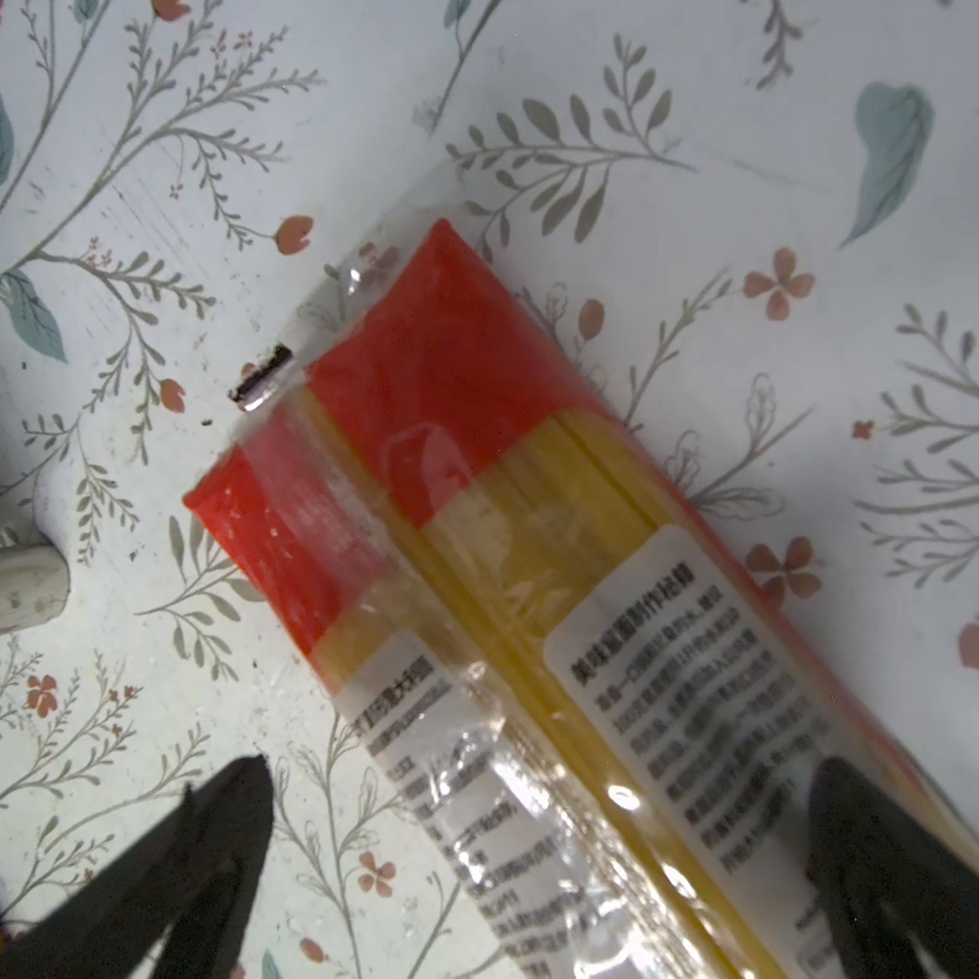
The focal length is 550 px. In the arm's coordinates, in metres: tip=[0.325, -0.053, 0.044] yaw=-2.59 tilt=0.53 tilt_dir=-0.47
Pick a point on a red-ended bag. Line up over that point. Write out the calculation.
Red-ended bag: pixel (548, 626)
Going straight down, the gripper lands at: (542, 773)
Gap right in the image ~ 0.001 m
Gap up in the image ~ 0.025 m
Image right, in the arm's axes = (cos(yaw), sin(yaw)) = (cos(-2.59), sin(-2.59)) = (-0.852, -0.524)
Image up, in the arm's axes = (-sin(yaw), cos(yaw)) = (0.524, -0.852)
Move = gap right * image right + gap up * image up = 0.001 * (-0.852, -0.524) + 0.025 * (0.524, -0.852) = (0.012, -0.022) m
New position = tip + move = (0.325, -0.053) + (0.012, -0.022) = (0.337, -0.075) m
Distance to move = sqrt(0.012**2 + (-0.022)**2) = 0.025 m
Lined up before the move (within 0.02 m)? 0.025 >= 0.02, so no
